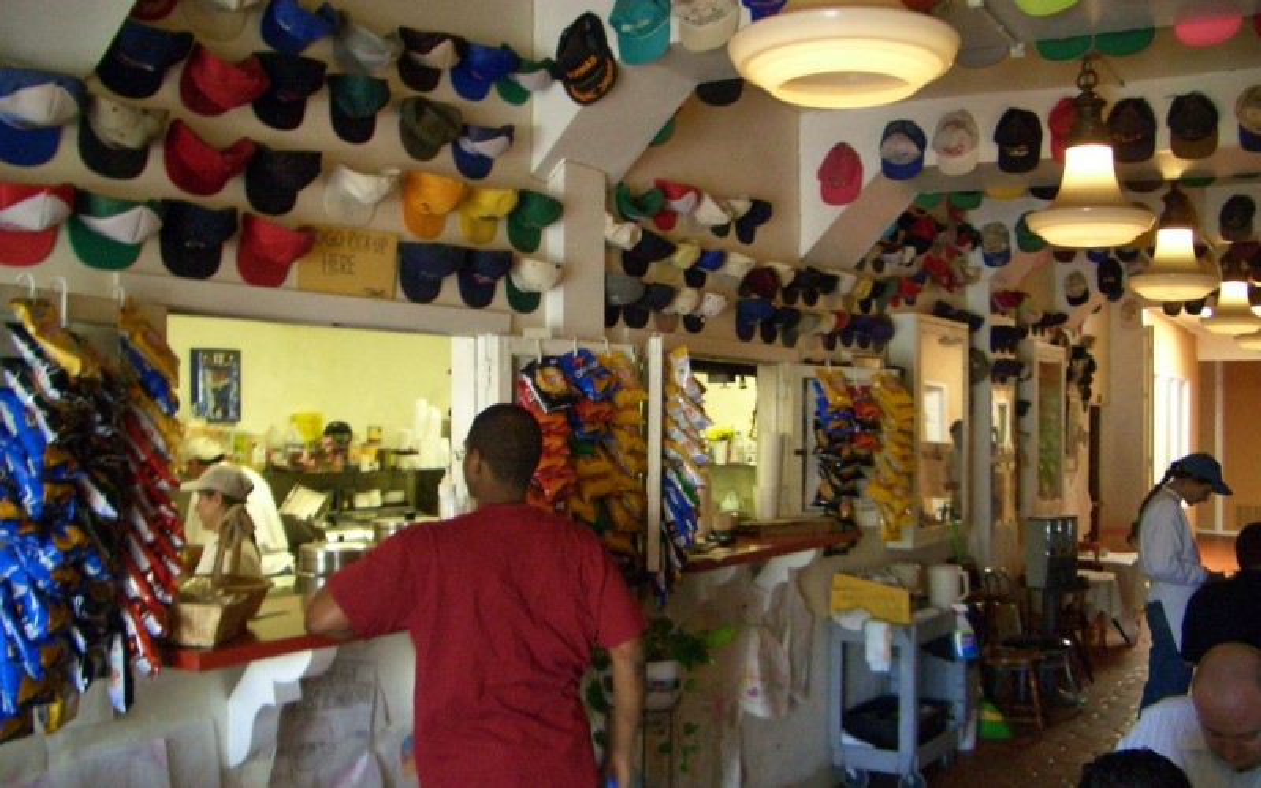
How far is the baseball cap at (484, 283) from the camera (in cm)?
355.9
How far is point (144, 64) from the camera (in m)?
2.682
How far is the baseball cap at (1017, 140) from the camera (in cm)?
480.9
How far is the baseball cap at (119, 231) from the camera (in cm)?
264.5
